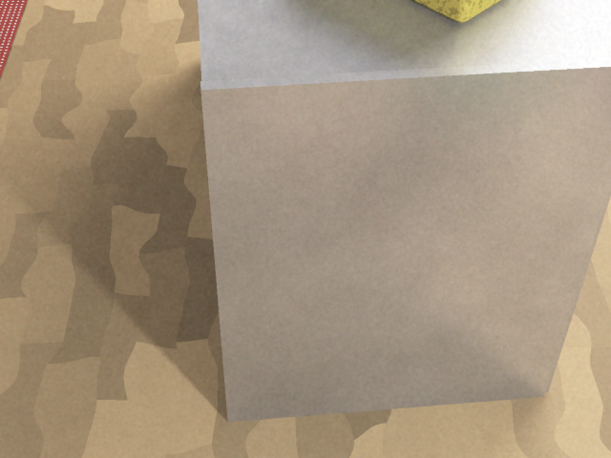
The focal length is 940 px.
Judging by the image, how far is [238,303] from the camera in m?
0.472

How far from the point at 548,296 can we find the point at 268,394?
16.1 centimetres

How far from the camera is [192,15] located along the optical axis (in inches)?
33.60

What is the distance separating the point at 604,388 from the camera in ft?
1.845

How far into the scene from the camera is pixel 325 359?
20.10 inches

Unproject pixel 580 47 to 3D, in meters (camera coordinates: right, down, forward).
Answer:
(0.117, -0.077, 0.405)

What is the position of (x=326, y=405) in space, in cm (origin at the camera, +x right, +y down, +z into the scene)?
(1.2, 10.1, 54.1)

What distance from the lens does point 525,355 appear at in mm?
527

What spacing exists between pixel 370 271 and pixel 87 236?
260 millimetres

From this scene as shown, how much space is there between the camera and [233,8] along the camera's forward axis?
16.73 inches

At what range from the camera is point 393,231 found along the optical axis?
44.8 cm

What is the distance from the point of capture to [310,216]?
0.435 meters

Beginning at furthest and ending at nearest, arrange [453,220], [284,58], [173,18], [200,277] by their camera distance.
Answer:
1. [173,18]
2. [200,277]
3. [453,220]
4. [284,58]

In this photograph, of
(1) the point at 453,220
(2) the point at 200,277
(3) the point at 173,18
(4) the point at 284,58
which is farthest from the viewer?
(3) the point at 173,18

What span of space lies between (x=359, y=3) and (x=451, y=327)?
0.180 metres

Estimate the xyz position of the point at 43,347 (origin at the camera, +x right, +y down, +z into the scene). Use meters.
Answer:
(-0.162, 0.073, 0.579)

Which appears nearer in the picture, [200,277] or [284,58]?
[284,58]

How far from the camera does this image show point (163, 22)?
33.28 inches

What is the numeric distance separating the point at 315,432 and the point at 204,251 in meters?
0.162

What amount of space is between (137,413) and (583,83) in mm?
309

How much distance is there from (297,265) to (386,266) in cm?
4.4
